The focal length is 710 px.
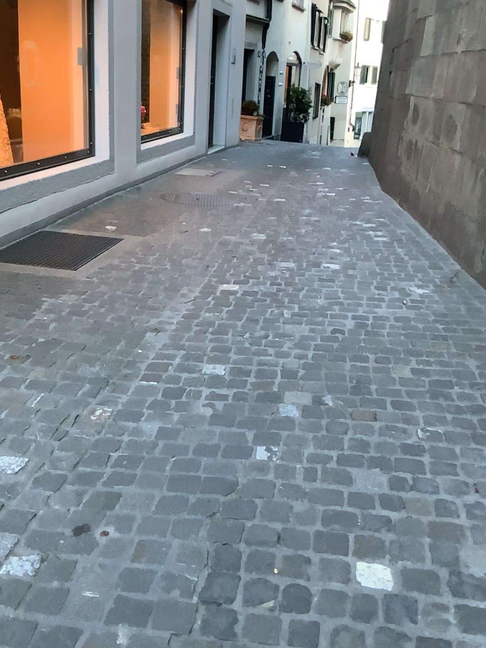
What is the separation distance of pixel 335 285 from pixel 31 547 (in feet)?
8.79

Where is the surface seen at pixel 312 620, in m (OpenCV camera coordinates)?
(0.16, 0.69, 1.69)

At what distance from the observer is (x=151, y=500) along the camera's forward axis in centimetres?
215

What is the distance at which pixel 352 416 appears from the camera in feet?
8.71

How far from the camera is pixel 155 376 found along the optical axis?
2.98m

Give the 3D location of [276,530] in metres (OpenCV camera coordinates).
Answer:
(0.09, 0.57, 2.01)

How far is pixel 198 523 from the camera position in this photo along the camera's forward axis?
2.04 metres

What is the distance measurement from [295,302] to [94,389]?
143 cm

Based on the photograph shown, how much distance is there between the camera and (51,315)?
140 inches

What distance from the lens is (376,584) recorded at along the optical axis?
1807 millimetres

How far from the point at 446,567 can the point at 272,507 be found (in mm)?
510

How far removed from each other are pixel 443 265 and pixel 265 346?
1963 mm

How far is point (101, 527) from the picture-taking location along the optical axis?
6.61 feet

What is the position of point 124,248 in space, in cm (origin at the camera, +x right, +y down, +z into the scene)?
(-82, -52, 491)

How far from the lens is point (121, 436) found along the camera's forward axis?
2.51m

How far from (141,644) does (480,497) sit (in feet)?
3.62

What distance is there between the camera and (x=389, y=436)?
2512 mm

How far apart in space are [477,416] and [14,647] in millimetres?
1764
